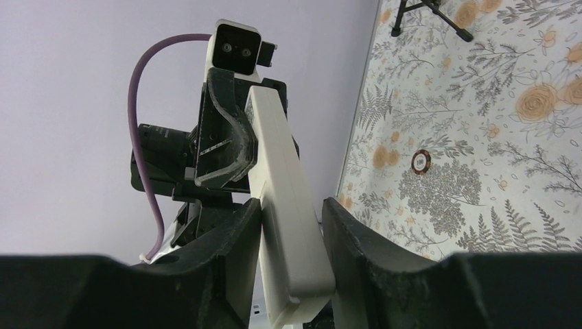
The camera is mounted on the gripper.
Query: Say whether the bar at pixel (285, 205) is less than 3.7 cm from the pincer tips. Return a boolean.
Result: True
